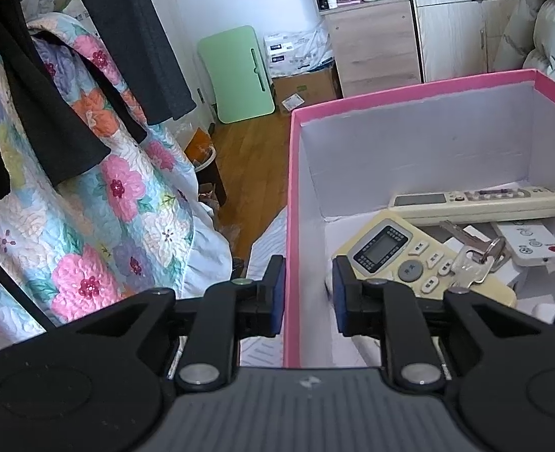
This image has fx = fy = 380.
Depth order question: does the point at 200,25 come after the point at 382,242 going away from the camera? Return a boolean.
True
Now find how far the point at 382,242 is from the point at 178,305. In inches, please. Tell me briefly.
roughly 6.9 inches
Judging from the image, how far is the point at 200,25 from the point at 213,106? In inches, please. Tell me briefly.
22.4 inches
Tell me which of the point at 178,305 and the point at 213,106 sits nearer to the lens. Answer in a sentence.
It's the point at 178,305.
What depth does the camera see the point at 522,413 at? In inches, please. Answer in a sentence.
I'd say 1.8 inches.
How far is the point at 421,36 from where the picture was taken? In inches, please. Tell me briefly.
Roughly 64.9 inches from the viewpoint.
